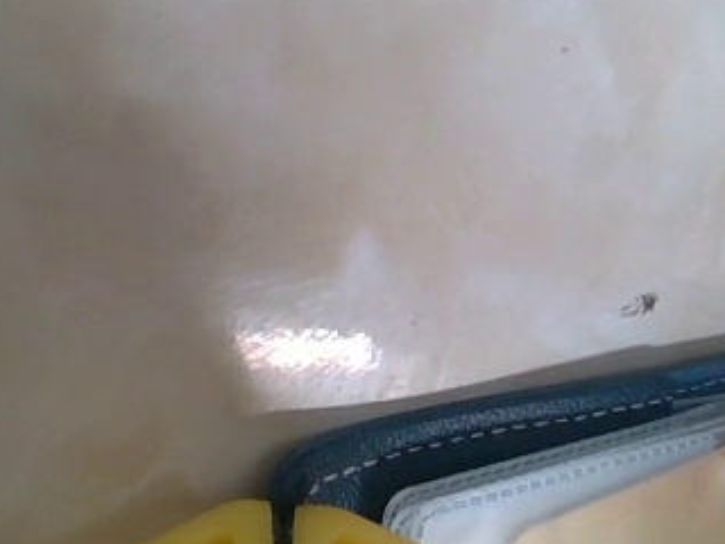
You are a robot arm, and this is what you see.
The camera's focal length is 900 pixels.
### Does the surface at column 538, row 341 or the surface at column 114, row 275 sit farther from the camera? Tell me briefly.
The surface at column 538, row 341, it's more distant.

### Estimate how far the surface at column 538, row 341 lies from the surface at column 347, row 114 in the physical scene. Tell me briefly.
Somewhere around 4.2 centimeters.

### What depth does the camera see the surface at column 252, row 30 at? Tell me briefly.
That's 7.7 centimeters.

### Say how far the surface at column 279, row 400 is from the surface at column 270, row 243. Tell me briefly.
It comes to 1.8 centimeters.

### Estimate how far from the lens the surface at column 279, row 400 is. Tell me briefly.
The depth is 9.5 centimeters.

### What's the z-distance of the surface at column 207, row 87 from the camera? Tell me briefly.
About 7.7 centimeters.

### So how far away from us is the surface at column 270, row 243 in this picture? Tell me briefly.
Around 8.7 centimeters.

### What's the distance to the surface at column 347, row 114 from the camera position? Tell me briefly.
Its depth is about 8.6 centimeters.

